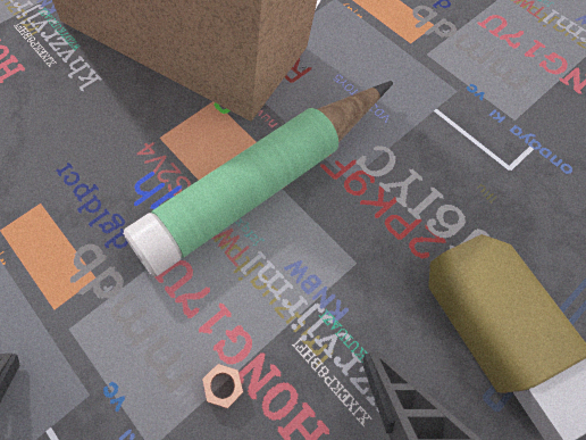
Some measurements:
(1) After a 30mm push forward along its pointing axis, is the end effector still shy of the spot at (176, 27)?
Solution: yes
(2) Give me the side offset to the spot at (176, 27), measured from the fingertips.
Solution: left 6mm
(3) The plug is the target. How far do I shift sideways and vertically to align?
Solution: right 83mm / up 13mm
(4) The marker is the target. How far do I shift sideways and vertically to align?
Solution: right 15mm / up 40mm
